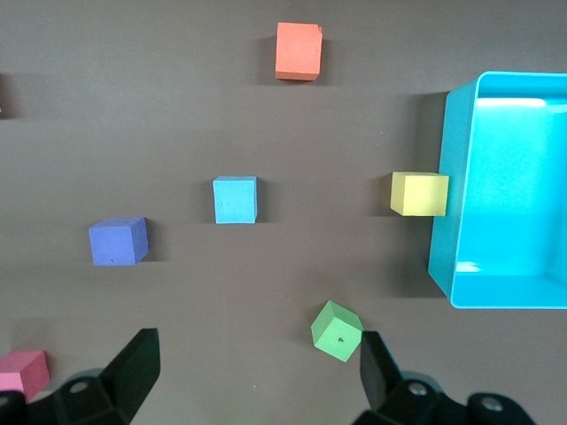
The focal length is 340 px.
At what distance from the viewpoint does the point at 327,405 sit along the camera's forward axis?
640mm

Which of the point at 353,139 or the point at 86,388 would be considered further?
the point at 353,139

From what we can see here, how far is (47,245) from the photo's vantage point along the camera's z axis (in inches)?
22.05

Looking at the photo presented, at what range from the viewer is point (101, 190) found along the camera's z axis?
544 mm

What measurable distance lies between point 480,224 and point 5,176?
773 mm

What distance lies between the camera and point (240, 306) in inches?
23.33

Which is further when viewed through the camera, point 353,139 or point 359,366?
point 359,366

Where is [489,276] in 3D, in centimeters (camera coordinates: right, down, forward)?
(35.0, 10.8, 58.4)

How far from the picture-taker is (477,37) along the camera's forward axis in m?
0.509

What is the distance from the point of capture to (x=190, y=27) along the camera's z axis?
497 mm

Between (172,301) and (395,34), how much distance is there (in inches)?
21.90

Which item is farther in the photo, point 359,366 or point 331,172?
point 359,366

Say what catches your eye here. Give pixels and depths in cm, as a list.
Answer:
- cyan bin [514,195]: 56.2 cm

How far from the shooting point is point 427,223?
0.569 meters

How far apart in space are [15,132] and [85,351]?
384mm

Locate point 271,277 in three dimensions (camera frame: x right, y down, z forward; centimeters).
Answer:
(-2.4, 10.8, 58.2)

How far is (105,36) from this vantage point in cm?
49.6

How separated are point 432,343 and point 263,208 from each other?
39.4 centimetres
